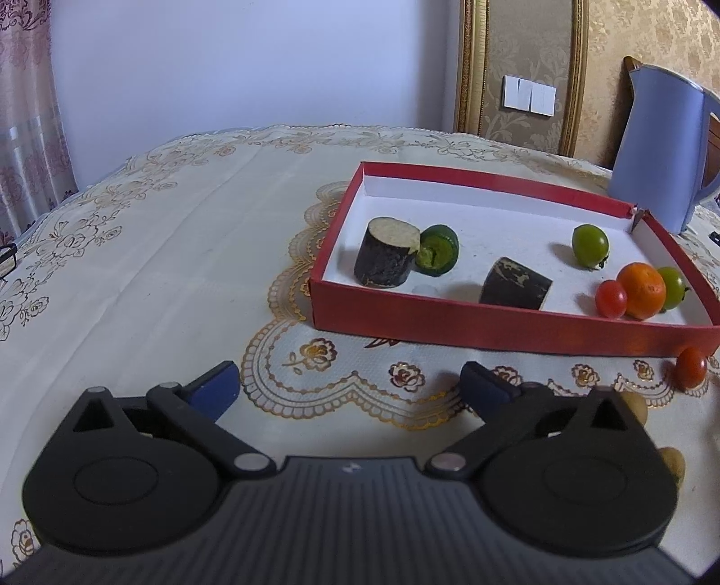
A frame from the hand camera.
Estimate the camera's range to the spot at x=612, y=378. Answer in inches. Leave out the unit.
5.7
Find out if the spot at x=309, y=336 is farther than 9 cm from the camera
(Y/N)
Y
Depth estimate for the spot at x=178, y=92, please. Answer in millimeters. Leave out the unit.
731
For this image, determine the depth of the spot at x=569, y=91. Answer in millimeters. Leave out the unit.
691
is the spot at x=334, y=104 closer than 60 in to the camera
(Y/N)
Y
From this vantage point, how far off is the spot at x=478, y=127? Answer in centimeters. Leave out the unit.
76.5
